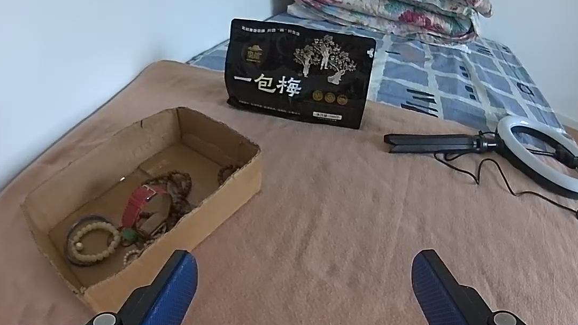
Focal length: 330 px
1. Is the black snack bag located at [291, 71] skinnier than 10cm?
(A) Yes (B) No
B
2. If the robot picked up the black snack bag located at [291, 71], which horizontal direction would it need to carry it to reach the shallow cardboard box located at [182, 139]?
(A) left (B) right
A
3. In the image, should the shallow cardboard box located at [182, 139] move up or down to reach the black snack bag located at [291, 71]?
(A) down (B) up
B
